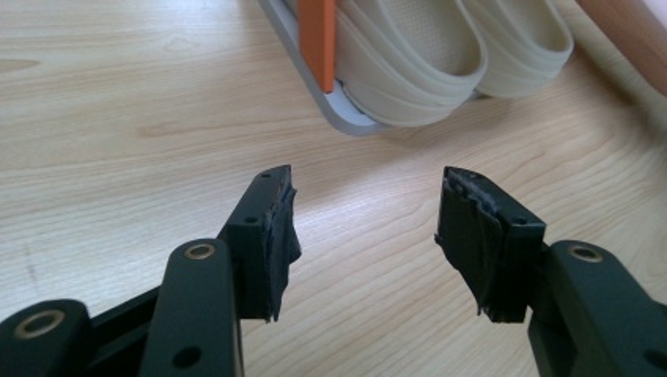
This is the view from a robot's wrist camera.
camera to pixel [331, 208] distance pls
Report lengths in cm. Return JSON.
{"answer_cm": 20.5}
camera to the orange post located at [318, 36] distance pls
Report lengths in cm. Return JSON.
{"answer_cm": 20.8}
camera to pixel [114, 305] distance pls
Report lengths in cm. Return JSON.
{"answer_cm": 14.7}
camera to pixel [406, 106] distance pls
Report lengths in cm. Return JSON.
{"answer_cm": 20.9}
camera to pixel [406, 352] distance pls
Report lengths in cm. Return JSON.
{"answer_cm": 18.6}
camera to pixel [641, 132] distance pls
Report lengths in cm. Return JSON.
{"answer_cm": 38.7}
